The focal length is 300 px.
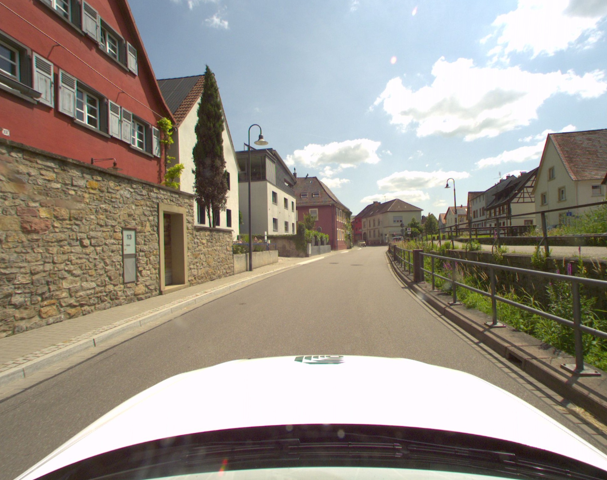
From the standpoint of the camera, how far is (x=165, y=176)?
1269 centimetres

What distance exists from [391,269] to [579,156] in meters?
30.3

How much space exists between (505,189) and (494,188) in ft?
27.8

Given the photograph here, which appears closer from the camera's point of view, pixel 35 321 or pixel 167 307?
pixel 35 321

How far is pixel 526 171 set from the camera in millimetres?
52067

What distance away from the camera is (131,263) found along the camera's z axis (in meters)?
7.20

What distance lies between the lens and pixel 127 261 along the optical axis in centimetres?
702

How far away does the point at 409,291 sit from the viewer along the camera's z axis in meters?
8.84

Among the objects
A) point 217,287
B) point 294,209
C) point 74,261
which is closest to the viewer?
point 74,261

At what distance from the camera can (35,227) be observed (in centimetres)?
505

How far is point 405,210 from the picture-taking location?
3024 inches

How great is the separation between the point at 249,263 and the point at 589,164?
119 feet

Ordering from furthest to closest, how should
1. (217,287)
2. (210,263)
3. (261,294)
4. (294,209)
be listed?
(294,209)
(210,263)
(217,287)
(261,294)

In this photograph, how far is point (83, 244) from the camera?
595cm

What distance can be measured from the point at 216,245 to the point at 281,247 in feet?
54.0

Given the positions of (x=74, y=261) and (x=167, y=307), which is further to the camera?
(x=167, y=307)

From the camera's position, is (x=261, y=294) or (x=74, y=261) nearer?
(x=74, y=261)

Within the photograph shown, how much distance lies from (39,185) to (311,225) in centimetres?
3554

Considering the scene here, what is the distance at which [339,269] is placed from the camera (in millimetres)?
15717

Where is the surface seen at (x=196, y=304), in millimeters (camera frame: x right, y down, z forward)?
(-2613, 1569, 7489)

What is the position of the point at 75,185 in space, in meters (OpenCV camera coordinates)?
(-4.28, -1.01, 5.81)

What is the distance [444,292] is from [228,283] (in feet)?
22.2

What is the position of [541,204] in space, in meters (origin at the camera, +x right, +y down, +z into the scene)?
(29.65, -4.35, 36.25)
